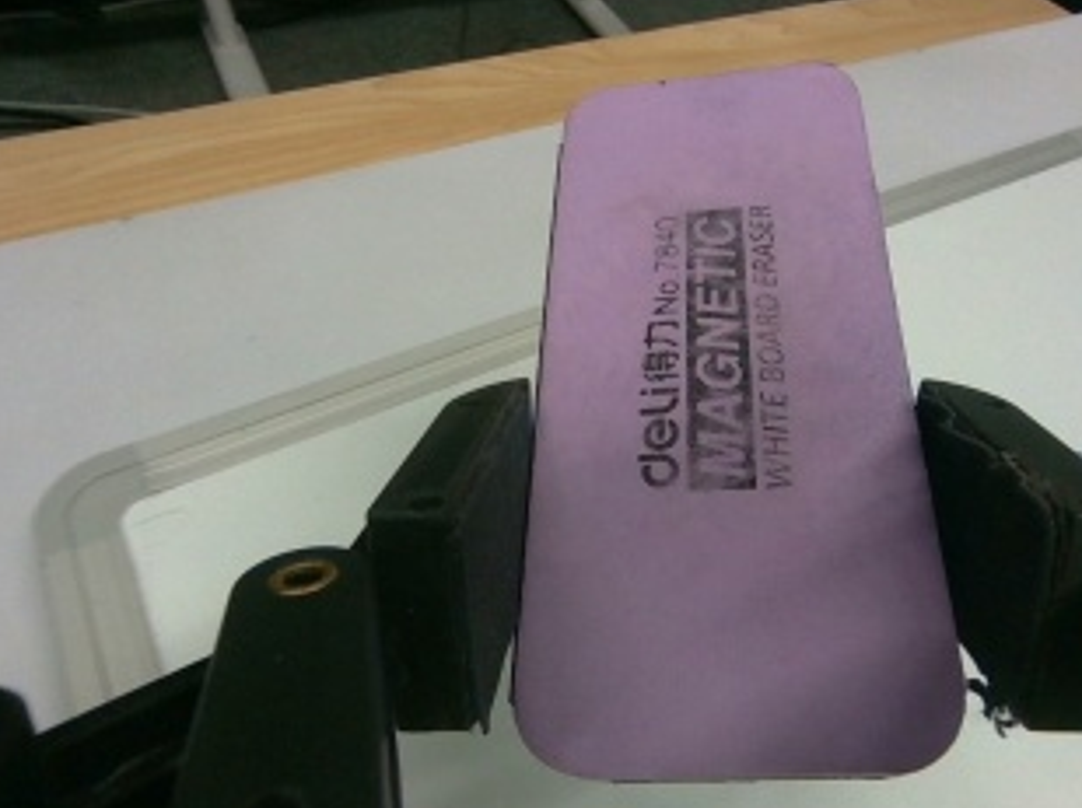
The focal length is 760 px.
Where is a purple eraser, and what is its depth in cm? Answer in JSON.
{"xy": [740, 652], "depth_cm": 8.7}
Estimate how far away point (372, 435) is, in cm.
21.1
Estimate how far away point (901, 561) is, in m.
0.088
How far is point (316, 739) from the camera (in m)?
0.052
